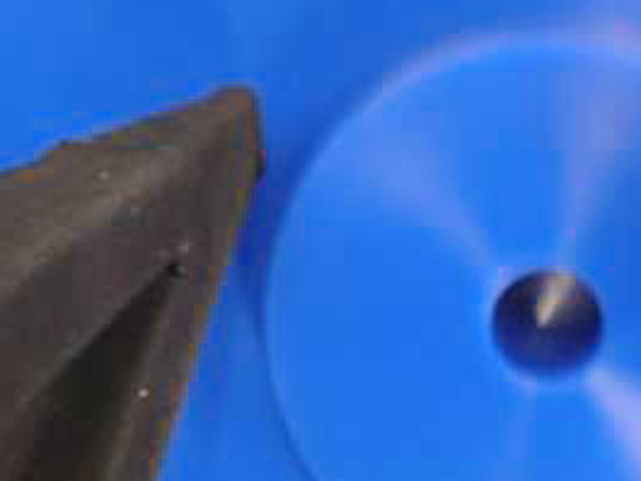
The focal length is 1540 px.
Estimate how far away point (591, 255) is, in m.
0.16
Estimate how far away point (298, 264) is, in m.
0.16
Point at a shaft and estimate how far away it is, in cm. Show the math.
Pixel: (550, 317)
Opposite edges: (498, 347), (596, 299)
Span in pixels = sqrt((596 - 498)^2 + (347 - 299)^2) = 109 px
Real span: about 1.2 cm
Depth = focal length * real span / span in pixels = 1540 * 1.2 / 109 = 17.0 cm
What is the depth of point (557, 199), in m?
0.16
